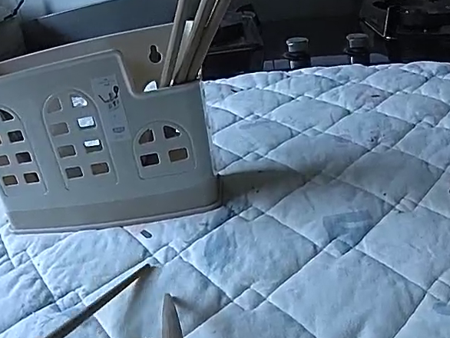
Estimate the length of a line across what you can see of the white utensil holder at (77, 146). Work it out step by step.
True span ≈ 15.6 cm
Edges: (68, 44), (103, 226)
Apparent span = sqrt((103 - 68)^2 + (226 - 44)^2) = 185 px
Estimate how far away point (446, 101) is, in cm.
46.2
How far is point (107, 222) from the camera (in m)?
0.39
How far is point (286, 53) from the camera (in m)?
0.77
